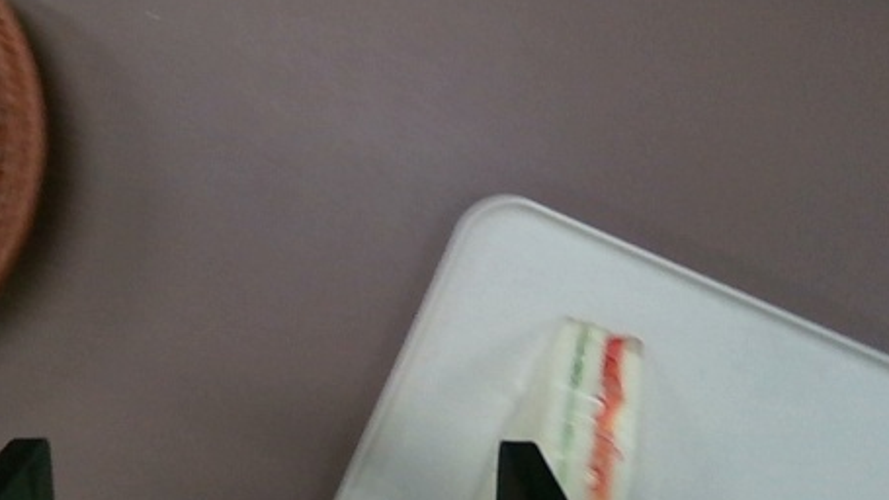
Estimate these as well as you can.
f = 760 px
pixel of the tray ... (x=772, y=473)
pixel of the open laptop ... Not in frame
